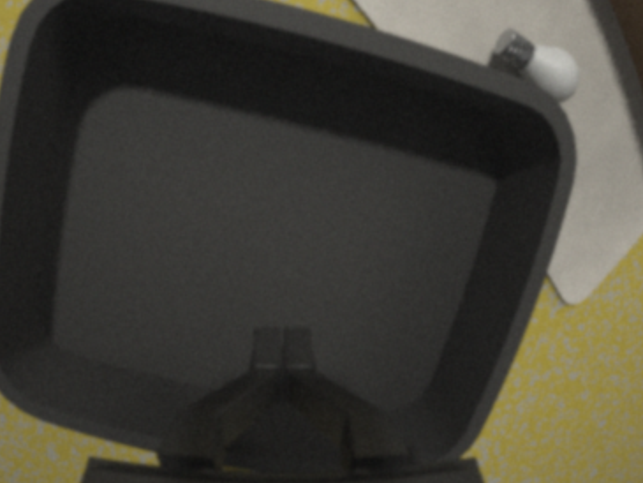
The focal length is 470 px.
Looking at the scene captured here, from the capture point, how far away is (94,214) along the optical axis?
160 mm

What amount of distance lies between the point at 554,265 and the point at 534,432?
0.10 m

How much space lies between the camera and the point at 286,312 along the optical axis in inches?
7.16

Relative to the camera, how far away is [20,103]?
0.369 ft

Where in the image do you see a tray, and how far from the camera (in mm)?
[256,215], 170 mm

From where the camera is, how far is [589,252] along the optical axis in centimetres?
20.3

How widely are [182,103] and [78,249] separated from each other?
0.225 ft

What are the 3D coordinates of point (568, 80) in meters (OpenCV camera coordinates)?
(0.094, -0.057, 0.154)

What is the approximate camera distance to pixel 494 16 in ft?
0.55

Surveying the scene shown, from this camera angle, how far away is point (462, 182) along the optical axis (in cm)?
17.9

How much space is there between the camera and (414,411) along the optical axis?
19.7cm

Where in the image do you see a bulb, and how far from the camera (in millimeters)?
(539, 64), 155 millimeters

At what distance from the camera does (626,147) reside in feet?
0.63

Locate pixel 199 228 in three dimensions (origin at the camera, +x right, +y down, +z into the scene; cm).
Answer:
(-4.4, -0.4, 16.8)
